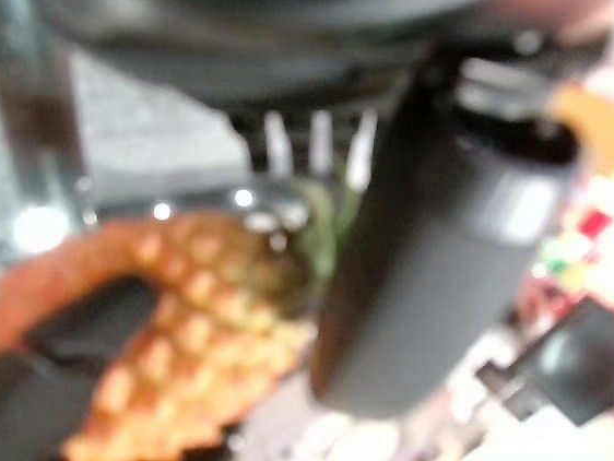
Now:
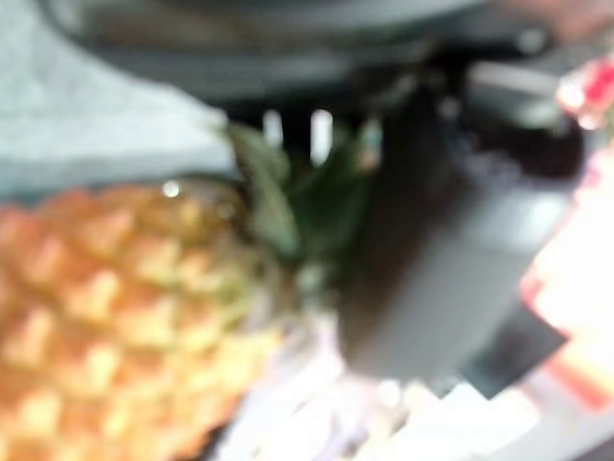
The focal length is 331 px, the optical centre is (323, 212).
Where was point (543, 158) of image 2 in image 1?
on the gripper
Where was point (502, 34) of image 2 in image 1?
on the gripper
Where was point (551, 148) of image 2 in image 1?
on the gripper
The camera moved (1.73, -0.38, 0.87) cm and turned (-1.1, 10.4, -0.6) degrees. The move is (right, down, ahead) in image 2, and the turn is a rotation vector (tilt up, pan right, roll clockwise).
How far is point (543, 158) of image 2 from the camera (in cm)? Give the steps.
Match in image 1: it moves with the camera, so can't triangulate
Estimated depth ≈ 5.0 cm
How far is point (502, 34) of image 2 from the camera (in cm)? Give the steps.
Match in image 1: it moves with the camera, so can't triangulate
Estimated depth ≈ 4.6 cm
